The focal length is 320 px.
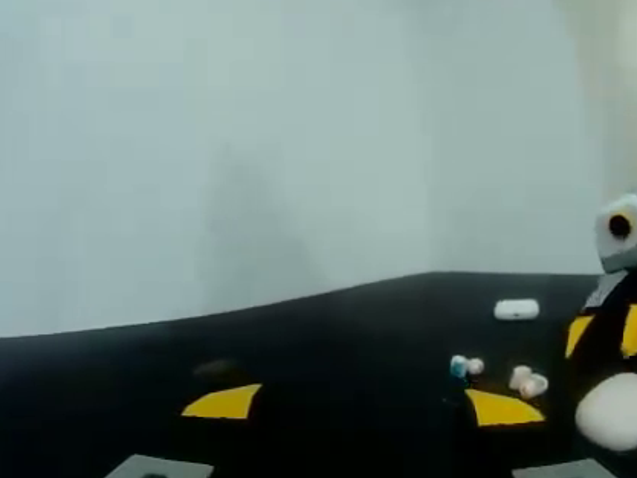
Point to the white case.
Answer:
[620, 411]

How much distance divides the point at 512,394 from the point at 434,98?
2.583 feet

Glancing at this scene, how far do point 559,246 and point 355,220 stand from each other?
467 millimetres

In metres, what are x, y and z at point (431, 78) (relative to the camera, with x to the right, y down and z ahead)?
(0.294, -0.442, 0.764)

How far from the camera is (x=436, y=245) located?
83.1 cm

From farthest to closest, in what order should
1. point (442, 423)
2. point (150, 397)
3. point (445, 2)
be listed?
1. point (445, 2)
2. point (150, 397)
3. point (442, 423)

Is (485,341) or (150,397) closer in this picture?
(150,397)

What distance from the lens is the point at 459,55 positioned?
684mm

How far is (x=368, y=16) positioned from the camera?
0.699 m

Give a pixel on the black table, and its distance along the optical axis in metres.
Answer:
(324, 341), 0.354 metres

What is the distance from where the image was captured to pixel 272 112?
59.5 centimetres

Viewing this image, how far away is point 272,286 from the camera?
616 millimetres

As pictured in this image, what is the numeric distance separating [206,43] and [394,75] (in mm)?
482

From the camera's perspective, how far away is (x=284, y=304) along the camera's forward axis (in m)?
0.585

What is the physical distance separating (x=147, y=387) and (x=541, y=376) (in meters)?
0.321

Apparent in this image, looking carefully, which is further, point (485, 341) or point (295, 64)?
point (295, 64)

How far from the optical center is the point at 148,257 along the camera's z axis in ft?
1.616

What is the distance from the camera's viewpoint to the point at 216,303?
0.557 m

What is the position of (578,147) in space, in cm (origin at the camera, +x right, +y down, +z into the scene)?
(53.2, -19.9, 49.2)
